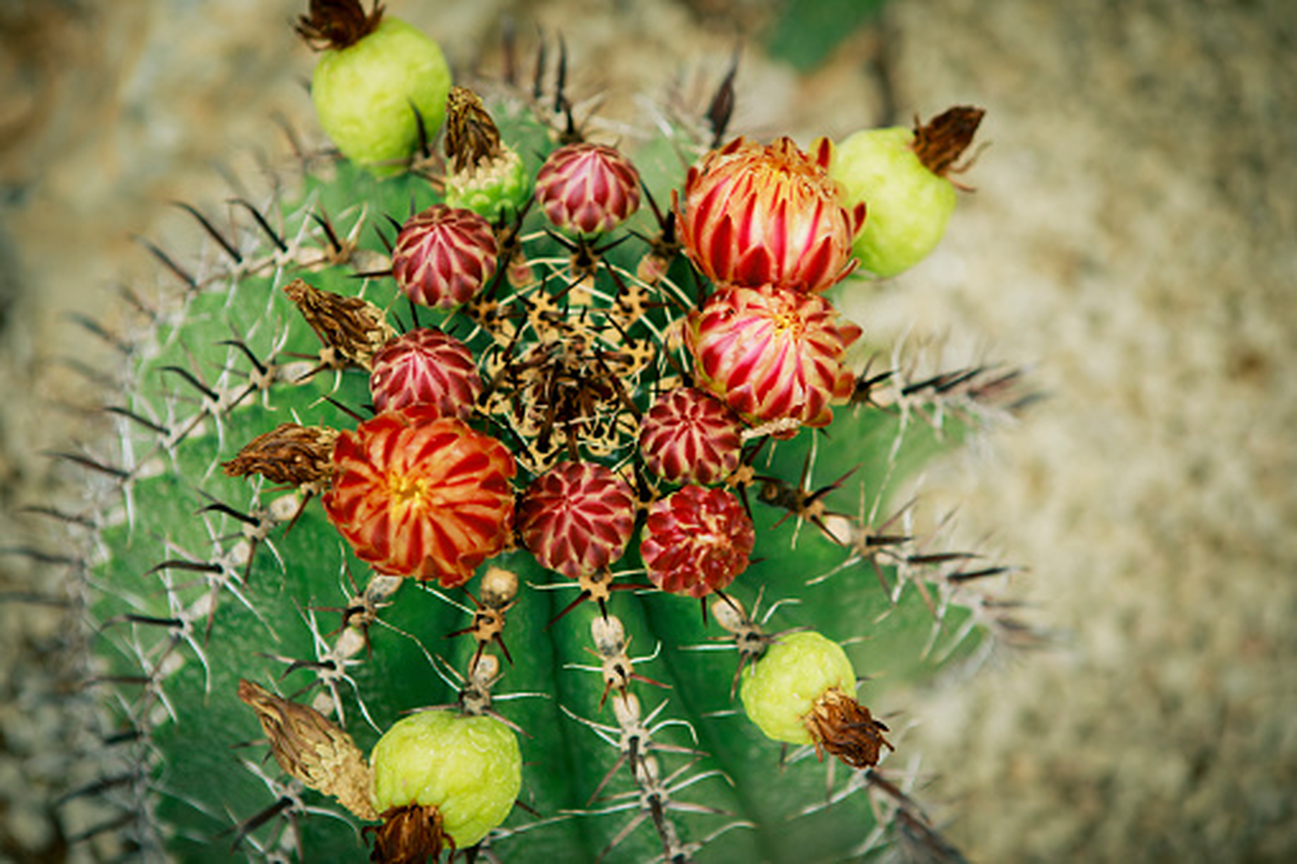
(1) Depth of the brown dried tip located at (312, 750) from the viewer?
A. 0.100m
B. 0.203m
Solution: B
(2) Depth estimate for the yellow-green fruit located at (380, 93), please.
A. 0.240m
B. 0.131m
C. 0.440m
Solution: A
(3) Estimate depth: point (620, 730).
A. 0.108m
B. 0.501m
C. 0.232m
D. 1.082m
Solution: C
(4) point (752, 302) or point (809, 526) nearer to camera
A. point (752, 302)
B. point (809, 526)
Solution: A
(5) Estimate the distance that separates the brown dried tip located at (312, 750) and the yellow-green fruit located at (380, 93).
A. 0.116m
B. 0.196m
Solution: A
